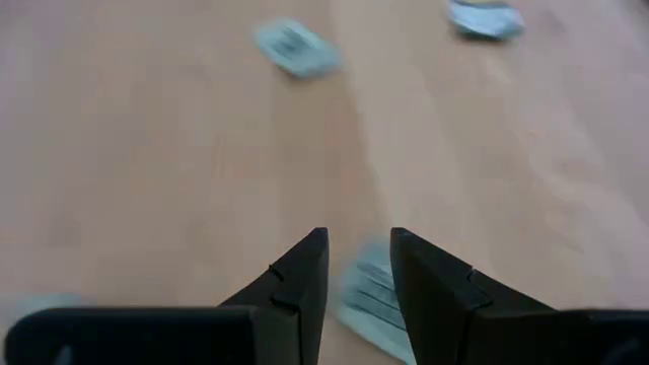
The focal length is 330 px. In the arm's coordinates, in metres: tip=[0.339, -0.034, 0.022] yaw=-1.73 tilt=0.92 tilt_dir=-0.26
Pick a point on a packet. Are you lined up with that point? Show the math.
Packet: pixel (370, 294)
Going straight down, the gripper lands at: (342, 269)
Gap right in the image ≈ 0.011 m
Gap up in the image ≈ -0.010 m
Image right, in the arm's axes = (cos(yaw), sin(yaw)) = (cos(-1.73), sin(-1.73)) = (-0.159, -0.987)
Image up, in the arm's axes = (-sin(yaw), cos(yaw)) = (0.987, -0.159)
Move = gap right × image right + gap up × image up = 0.011 × (-0.159, -0.987) + (-0.010) × (0.987, -0.159) = (-0.012, -0.009) m
Goal = tip + move = (0.339, -0.034) + (-0.012, -0.009) = (0.327, -0.043) m
Distance to move = √((-0.012)² + (-0.009)²) = 0.015 m
Lined up (within 0.02 m)? 0.015 < 0.02, so yes
